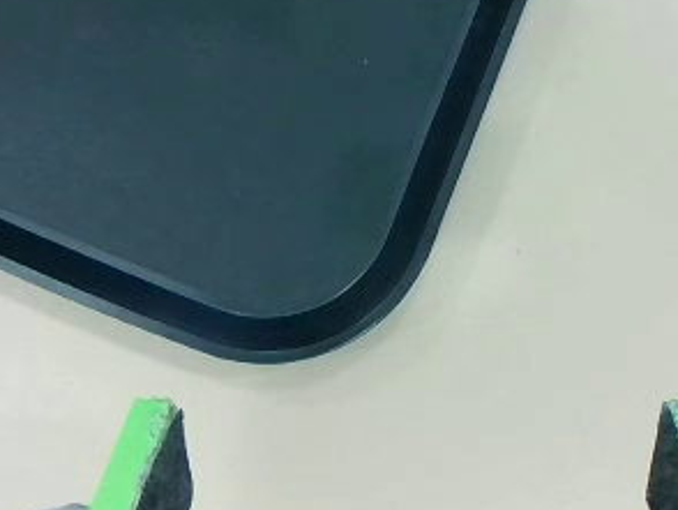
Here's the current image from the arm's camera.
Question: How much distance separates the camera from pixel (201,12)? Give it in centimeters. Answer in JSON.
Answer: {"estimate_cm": 28.7}

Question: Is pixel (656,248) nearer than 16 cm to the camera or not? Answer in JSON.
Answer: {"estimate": false}

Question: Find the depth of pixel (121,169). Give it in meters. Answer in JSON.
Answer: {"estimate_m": 0.289}

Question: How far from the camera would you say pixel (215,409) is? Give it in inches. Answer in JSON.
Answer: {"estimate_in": 12.0}

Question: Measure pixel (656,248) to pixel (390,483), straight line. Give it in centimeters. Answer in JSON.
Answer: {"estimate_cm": 14.0}

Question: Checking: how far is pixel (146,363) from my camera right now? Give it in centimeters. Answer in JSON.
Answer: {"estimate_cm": 30.0}

